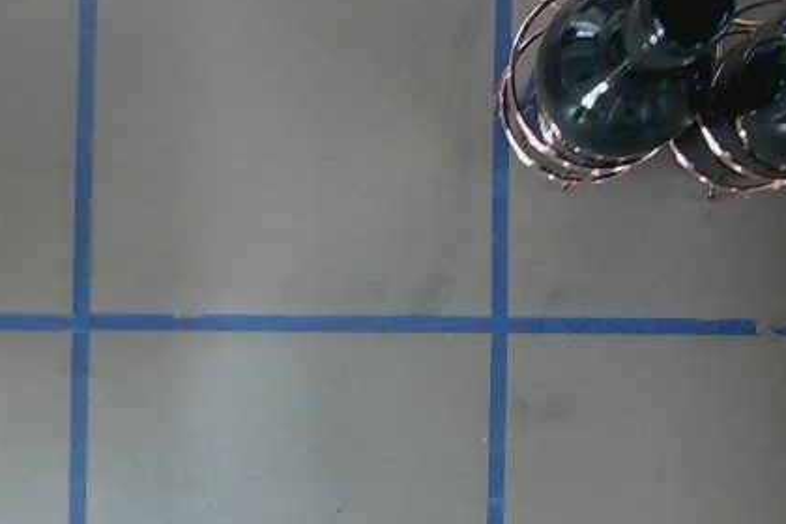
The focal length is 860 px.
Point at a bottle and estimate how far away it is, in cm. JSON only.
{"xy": [648, 45], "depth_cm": 27.2}
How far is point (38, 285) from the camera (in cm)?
50.3
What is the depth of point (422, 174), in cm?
51.0
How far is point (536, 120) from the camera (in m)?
0.44
